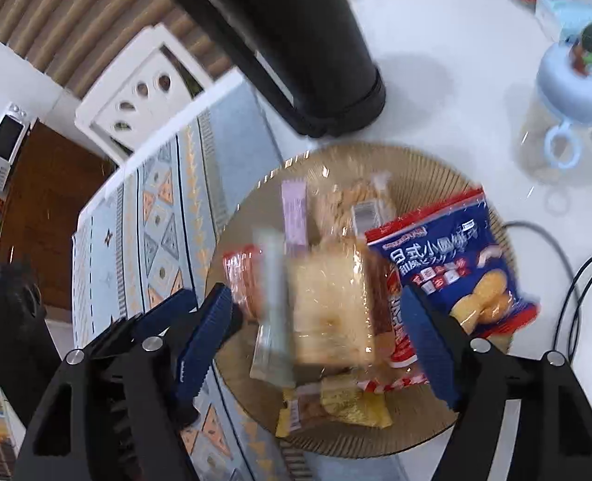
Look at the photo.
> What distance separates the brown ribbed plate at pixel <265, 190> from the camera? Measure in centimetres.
approx. 27.7 centimetres
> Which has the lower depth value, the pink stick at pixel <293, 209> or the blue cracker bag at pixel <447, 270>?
the blue cracker bag
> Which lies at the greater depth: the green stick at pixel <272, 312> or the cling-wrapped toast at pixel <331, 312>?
the green stick
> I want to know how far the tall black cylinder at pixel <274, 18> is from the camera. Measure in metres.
approx. 0.172 metres
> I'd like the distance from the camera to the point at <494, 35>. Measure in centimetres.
approx. 26.5 centimetres
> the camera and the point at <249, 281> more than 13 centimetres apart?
yes
